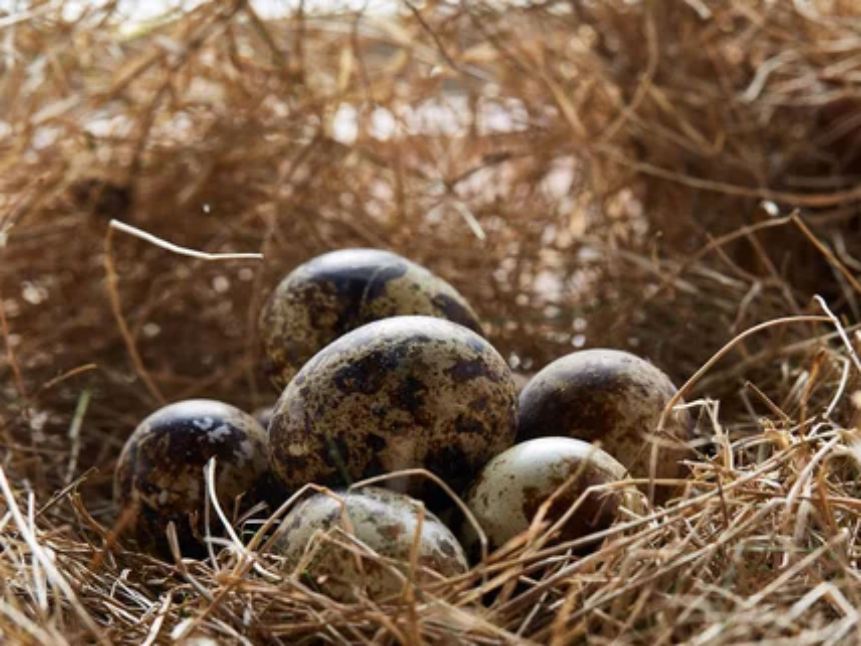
1. Could you estimate how far the point at (576, 510) is from the camera? [inches] Roughly is fine.
Approximately 10in.
2. Determine whether the pile of eggs at (405, 435) is located at a distance greater than 7.5in from the camera. Write 1 for yes and 0 for no.
1
3. The point at (779, 516) — depth? [inches] Roughly is fine.
Approximately 10in.
